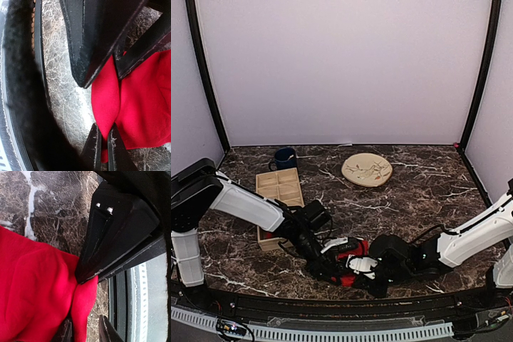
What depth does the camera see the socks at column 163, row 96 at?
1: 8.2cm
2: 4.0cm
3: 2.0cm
1

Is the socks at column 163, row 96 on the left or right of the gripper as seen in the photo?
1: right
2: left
1

